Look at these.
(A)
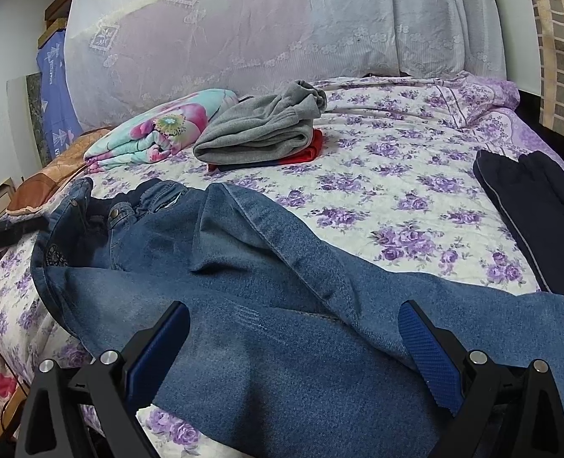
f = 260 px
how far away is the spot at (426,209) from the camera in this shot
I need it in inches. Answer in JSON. {"answer_in": 11.0}
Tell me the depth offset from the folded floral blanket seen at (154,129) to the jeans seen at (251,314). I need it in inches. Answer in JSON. {"answer_in": -16.2}
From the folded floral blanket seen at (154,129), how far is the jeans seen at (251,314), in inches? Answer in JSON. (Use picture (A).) {"answer_in": 23.4}
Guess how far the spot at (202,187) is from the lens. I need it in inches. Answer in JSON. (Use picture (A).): {"answer_in": 16.9}
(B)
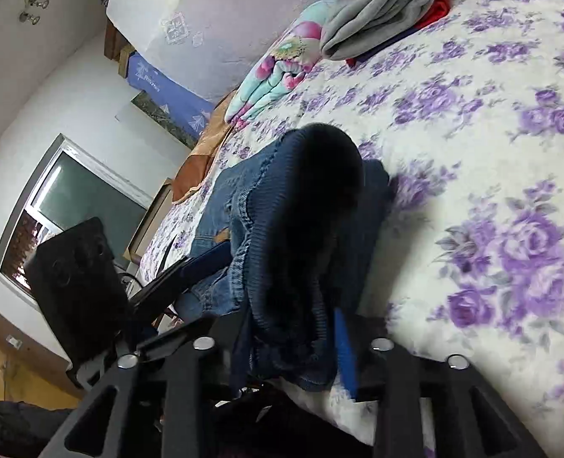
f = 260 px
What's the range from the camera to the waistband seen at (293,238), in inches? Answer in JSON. {"answer_in": 4.4}
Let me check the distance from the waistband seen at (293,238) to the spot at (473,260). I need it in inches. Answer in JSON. {"answer_in": 3.2}
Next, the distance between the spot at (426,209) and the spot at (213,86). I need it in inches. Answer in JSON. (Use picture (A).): {"answer_in": 34.7}
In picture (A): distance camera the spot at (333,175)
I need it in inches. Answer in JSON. {"answer_in": 15.2}
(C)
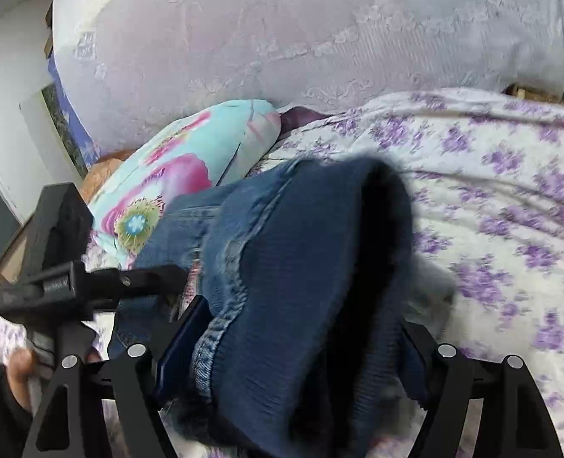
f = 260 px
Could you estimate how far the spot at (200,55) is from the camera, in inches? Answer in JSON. {"answer_in": 17.6}
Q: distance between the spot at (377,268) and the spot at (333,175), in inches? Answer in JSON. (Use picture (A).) {"answer_in": 9.4}
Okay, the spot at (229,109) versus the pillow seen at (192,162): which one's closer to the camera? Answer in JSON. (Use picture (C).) {"answer": "pillow seen at (192,162)"}
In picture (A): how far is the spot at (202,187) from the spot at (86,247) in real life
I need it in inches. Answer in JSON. {"answer_in": 8.8}
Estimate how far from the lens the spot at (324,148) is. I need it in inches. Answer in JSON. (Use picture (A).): {"answer_in": 19.4}
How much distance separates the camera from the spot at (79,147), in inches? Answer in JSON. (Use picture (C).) {"answer_in": 41.5}
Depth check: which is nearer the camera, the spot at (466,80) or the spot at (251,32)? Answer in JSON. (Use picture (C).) {"answer": "spot at (466,80)"}
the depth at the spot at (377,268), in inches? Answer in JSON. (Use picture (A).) {"answer_in": 6.9}
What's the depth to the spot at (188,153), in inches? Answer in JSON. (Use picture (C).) {"answer_in": 16.7}
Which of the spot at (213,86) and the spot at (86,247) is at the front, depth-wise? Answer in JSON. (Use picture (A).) {"answer": "spot at (86,247)"}
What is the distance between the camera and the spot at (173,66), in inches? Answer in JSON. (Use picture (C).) {"answer_in": 19.1}
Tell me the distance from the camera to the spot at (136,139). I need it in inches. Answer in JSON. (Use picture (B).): {"answer_in": 64.4}
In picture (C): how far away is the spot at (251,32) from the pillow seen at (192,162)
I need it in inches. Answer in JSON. {"answer_in": 10.7}
